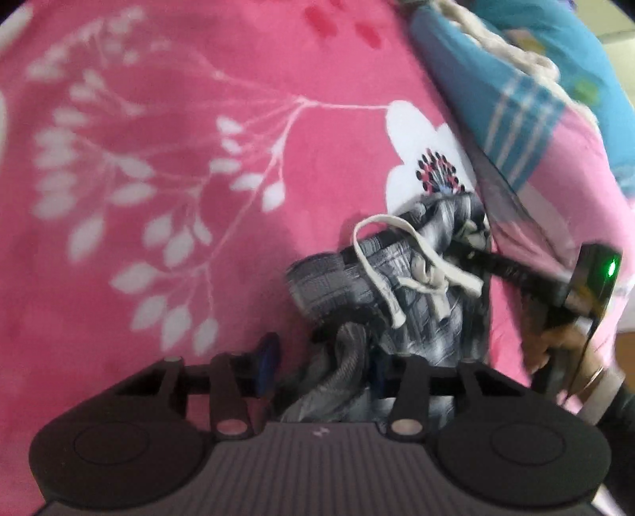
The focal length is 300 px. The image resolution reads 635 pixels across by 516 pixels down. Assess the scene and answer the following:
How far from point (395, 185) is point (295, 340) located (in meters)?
0.164

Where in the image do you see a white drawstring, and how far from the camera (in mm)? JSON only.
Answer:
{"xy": [401, 226], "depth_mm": 223}

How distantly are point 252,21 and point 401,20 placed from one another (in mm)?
317

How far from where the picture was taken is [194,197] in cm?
13.9

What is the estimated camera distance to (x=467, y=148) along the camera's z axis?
379 mm

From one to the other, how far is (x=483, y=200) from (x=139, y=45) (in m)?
0.453

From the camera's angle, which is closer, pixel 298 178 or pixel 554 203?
pixel 298 178

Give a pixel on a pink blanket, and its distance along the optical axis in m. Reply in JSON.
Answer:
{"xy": [158, 198], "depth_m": 0.126}

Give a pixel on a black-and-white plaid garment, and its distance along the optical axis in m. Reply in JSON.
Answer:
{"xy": [420, 286], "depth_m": 0.219}

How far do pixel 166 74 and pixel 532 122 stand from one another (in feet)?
1.226

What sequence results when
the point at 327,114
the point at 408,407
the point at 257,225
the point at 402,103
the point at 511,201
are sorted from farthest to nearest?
1. the point at 511,201
2. the point at 402,103
3. the point at 327,114
4. the point at 257,225
5. the point at 408,407

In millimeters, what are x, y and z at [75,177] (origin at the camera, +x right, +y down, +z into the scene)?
(-114, -41, 98)

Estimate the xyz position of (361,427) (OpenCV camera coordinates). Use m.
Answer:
(0.009, 0.037, 0.061)

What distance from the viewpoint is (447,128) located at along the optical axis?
348mm

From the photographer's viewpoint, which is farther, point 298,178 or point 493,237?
point 493,237

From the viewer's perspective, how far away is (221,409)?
6.6 cm

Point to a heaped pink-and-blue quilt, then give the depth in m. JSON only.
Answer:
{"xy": [516, 99], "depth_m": 0.259}

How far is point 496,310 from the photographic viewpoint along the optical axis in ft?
1.290

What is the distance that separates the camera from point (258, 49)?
0.172 metres

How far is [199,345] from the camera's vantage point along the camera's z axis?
0.434 feet

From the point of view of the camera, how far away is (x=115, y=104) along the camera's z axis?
0.109m
